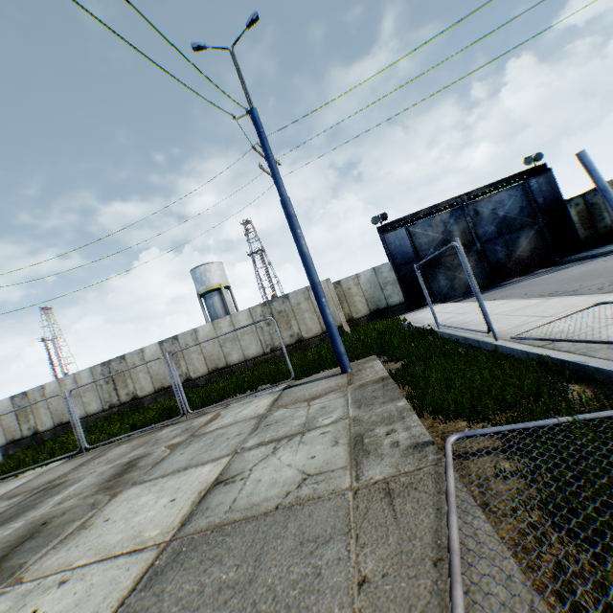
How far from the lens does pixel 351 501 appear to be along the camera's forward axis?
8.90 ft

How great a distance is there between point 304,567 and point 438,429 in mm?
2357

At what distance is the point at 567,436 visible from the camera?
2.56 m

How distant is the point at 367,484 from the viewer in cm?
288

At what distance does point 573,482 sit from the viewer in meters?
2.16

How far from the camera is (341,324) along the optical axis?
17.5 m

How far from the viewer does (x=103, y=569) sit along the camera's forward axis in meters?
3.03

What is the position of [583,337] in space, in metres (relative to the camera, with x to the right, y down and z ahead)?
(4.16, 0.47, 4.59)

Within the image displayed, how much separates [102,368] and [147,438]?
43.0ft

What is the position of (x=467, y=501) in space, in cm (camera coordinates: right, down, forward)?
(116, 140, 220)

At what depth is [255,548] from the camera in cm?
255

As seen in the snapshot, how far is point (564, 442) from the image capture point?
2467 mm

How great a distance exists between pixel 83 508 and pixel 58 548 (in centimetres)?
129

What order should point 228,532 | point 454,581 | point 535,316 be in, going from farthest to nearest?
point 535,316 > point 228,532 > point 454,581

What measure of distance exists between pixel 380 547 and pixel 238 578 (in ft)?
3.57

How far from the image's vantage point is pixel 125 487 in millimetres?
5309

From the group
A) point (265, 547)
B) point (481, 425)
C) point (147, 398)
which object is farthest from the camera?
point (147, 398)

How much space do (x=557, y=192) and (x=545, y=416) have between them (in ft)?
73.4

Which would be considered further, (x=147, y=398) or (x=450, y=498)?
(x=147, y=398)

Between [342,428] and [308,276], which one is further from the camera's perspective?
[308,276]

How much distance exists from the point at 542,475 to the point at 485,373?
2.49 meters

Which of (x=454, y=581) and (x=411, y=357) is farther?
(x=411, y=357)

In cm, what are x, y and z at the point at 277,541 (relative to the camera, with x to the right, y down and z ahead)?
(-24, 194, 253)
